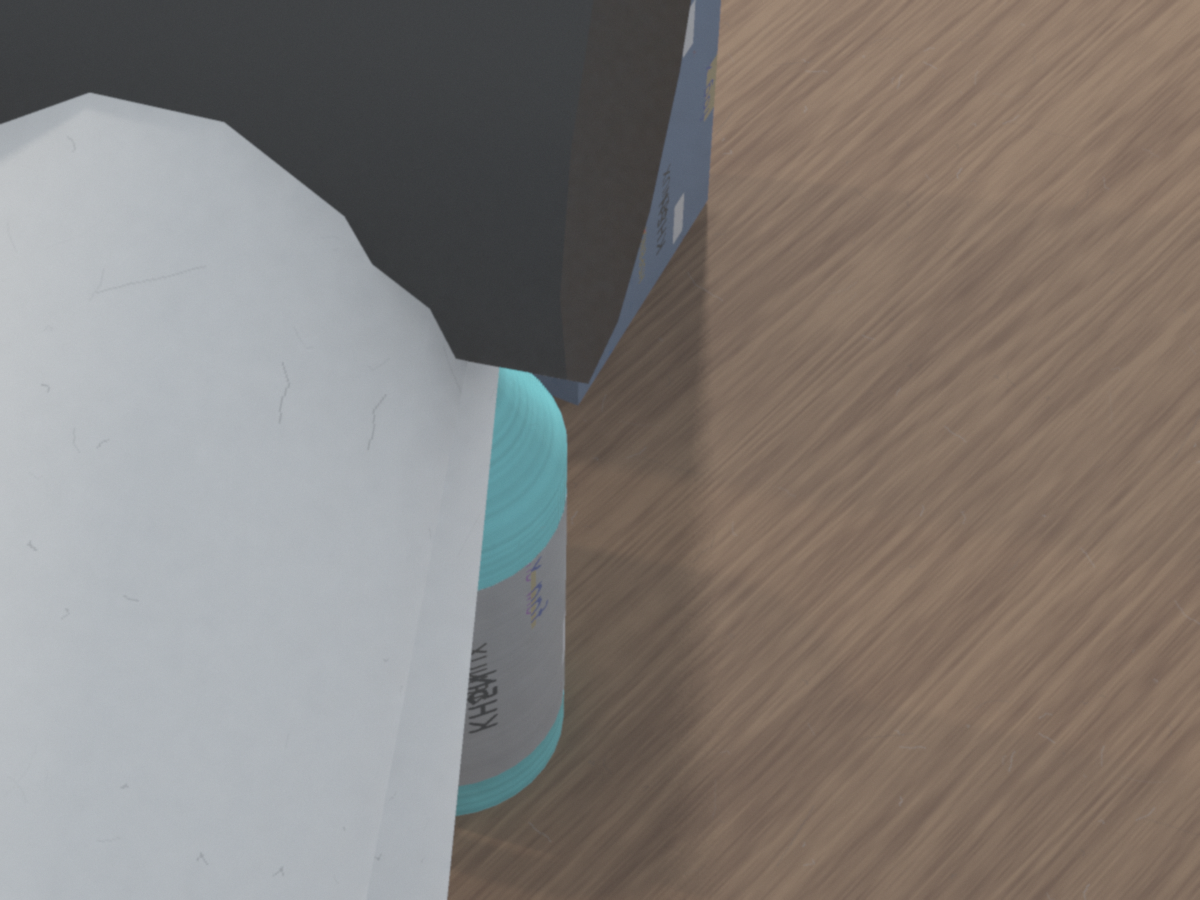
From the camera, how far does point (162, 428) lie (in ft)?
1.267

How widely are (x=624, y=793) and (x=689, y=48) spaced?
0.213 m

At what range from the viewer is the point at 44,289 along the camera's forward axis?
0.390 metres

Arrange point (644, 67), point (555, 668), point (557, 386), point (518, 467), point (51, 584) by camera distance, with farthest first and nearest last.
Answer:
point (557, 386) → point (555, 668) → point (518, 467) → point (644, 67) → point (51, 584)

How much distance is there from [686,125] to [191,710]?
52.8cm

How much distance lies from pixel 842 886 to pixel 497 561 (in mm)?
145

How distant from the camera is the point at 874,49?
98.7 centimetres

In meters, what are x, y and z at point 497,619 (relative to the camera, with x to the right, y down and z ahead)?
(-0.025, 0.041, 0.744)

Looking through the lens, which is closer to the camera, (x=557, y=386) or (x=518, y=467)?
(x=518, y=467)

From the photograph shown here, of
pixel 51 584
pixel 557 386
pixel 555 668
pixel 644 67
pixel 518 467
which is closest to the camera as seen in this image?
pixel 51 584

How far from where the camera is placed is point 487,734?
78.3 cm

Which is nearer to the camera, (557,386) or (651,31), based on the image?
(651,31)

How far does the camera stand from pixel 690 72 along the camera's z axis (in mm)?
876

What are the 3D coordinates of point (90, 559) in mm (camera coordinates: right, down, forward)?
(-64, 14, 384)

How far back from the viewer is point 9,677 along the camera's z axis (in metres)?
0.382

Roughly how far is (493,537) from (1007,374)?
9.52 inches

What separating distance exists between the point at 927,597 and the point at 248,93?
495 millimetres

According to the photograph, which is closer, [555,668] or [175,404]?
[175,404]

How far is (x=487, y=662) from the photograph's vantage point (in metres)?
0.757

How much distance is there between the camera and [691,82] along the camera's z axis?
88.0 centimetres

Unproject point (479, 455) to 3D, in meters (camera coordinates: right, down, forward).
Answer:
(-0.018, 0.001, 0.466)

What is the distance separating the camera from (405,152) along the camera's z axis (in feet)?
1.277

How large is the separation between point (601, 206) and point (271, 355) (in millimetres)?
56
